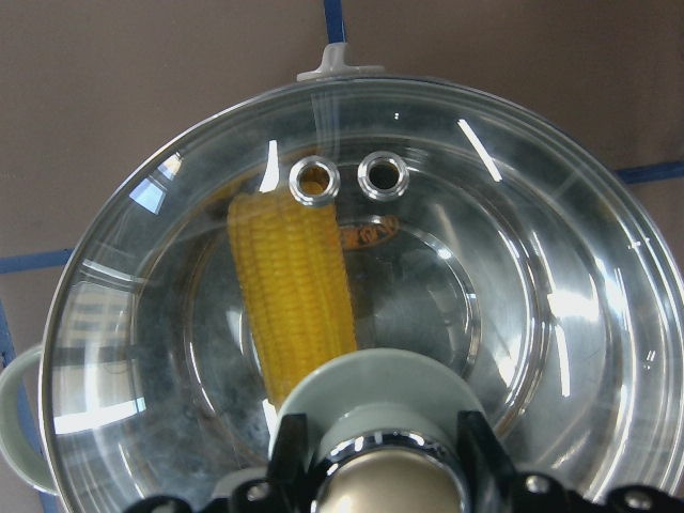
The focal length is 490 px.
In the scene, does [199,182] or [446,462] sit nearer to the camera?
[446,462]

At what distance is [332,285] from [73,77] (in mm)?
206

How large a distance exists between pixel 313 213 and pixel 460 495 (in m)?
0.13

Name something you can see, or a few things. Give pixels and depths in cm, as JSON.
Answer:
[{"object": "lid", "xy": [534, 278], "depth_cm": 24.4}]

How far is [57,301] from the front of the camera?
0.17 m

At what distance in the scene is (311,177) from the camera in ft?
0.70

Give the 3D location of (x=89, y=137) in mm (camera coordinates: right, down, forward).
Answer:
(-157, -70, 298)

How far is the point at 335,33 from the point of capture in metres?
0.29

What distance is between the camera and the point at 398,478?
0.12 m

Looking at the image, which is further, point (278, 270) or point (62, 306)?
point (278, 270)

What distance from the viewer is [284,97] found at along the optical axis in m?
0.17

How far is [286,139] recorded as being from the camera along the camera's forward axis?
19.0 cm

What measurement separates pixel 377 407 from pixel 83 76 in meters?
0.27

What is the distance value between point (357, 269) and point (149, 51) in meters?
0.18

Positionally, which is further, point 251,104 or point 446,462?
point 251,104

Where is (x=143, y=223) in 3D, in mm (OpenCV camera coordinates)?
(-77, -11, 186)

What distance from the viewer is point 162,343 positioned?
226 millimetres

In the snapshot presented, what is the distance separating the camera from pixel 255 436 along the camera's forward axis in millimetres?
273
